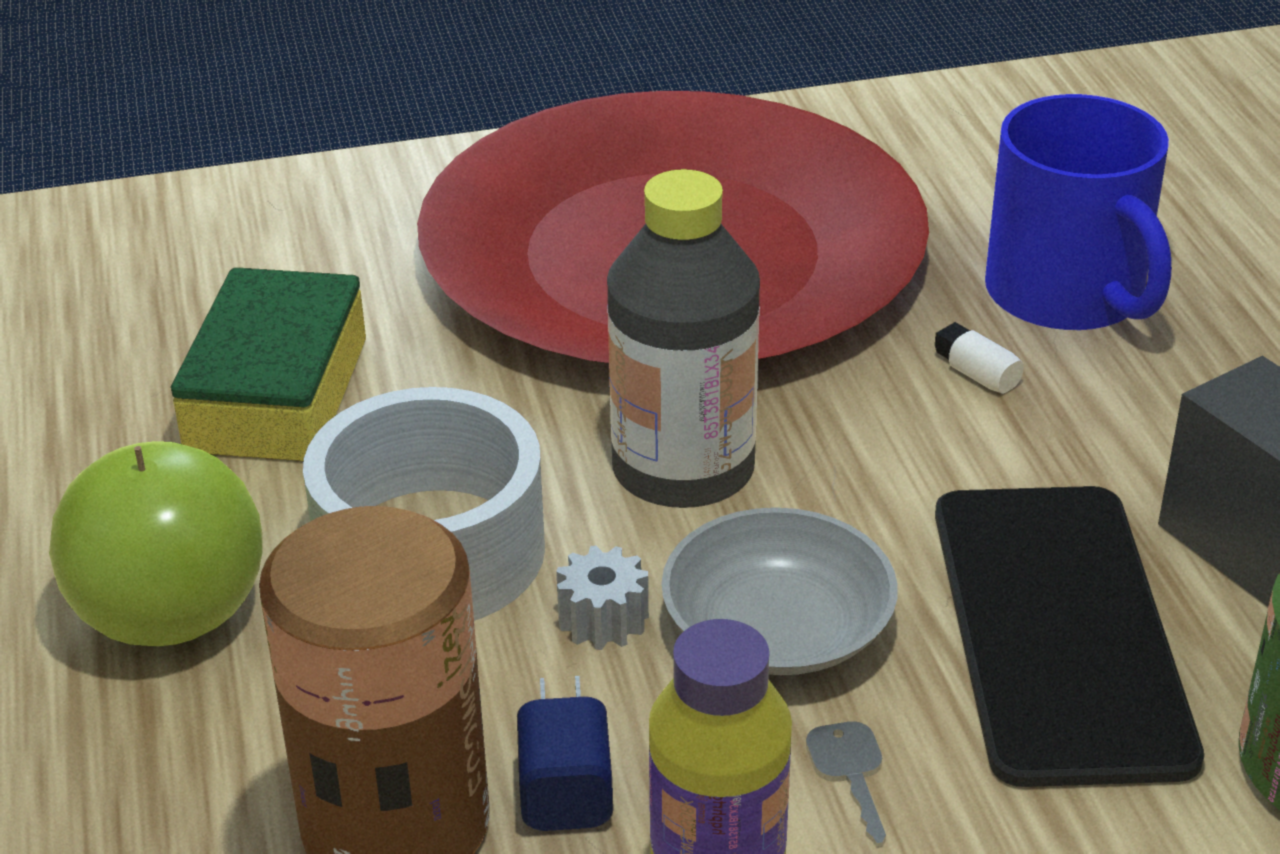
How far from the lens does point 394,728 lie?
659 mm

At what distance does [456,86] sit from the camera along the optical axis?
2.561 metres

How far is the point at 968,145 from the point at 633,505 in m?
0.337

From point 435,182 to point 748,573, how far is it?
0.304 m

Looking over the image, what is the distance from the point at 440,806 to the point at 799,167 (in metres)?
0.472

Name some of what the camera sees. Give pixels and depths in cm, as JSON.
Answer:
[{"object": "can", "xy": [378, 683], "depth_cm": 64.6}, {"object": "plate", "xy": [583, 202], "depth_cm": 104.8}]

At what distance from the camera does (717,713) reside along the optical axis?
2.137 ft

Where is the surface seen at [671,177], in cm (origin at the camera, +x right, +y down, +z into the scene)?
(1.2, -9.7, 81.6)

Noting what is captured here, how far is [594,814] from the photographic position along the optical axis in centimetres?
72.5

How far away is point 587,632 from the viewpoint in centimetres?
80.4

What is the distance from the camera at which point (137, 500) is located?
0.765 meters

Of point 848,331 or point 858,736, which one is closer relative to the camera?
point 858,736

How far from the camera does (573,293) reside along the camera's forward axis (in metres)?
0.985

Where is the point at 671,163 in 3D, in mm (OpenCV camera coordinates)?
(16, -135, 1073)

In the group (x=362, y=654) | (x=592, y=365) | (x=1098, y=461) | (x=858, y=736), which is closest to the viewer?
(x=362, y=654)

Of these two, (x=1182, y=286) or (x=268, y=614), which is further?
(x=1182, y=286)

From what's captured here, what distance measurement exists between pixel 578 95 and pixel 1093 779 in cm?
188.8

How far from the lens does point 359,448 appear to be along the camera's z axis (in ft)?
2.783
